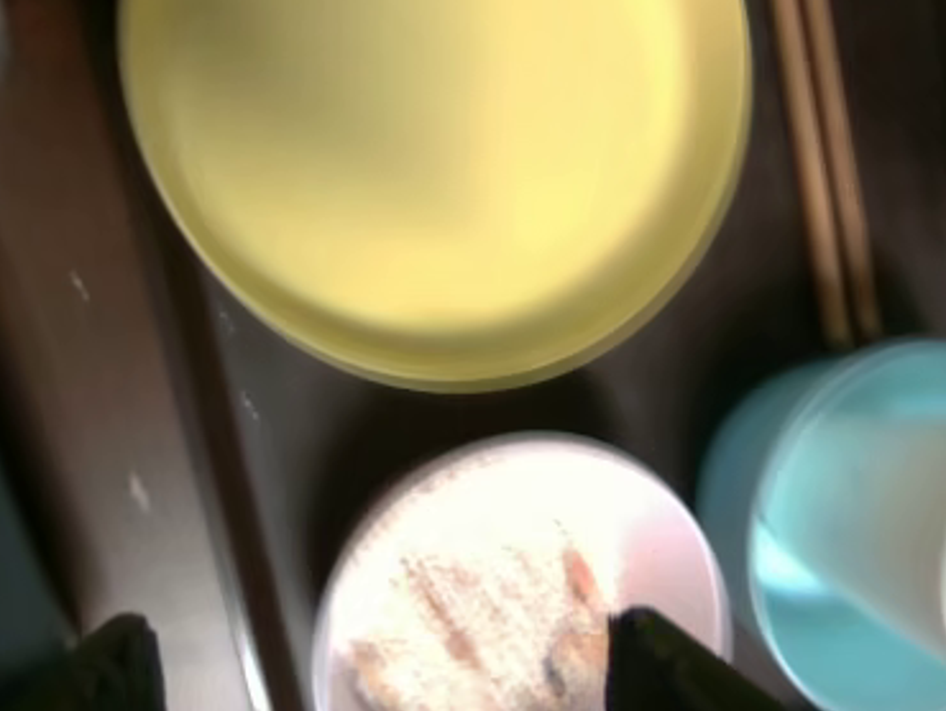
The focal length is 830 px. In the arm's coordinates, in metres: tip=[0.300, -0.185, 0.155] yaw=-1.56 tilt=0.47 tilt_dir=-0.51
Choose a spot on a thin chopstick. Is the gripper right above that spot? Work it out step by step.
Thin chopstick: at (814, 218)
Going straight down, the gripper lands at: (241, 442)
Gap right in the picture: about 0.194 m
Gap up in the picture: about 0.074 m
Picture right, in the arm's axes = (cos(yaw), sin(yaw)) = (cos(-1.56), sin(-1.56)) = (0.011, -1.000)
Picture up, in the arm's axes = (-sin(yaw), cos(yaw)) = (1.000, 0.011)
Move = gap right * picture right + gap up * picture up = 0.194 * (0.011, -1.000) + 0.074 * (1.000, 0.011) = (0.076, -0.193) m
New position = tip + move = (0.300, -0.185) + (0.076, -0.193) = (0.376, -0.378) m
Distance to move = sqrt(0.076^2 + (-0.193)^2) = 0.207 m
Lined up (within 0.02 m)? 0.207 >= 0.02, so no
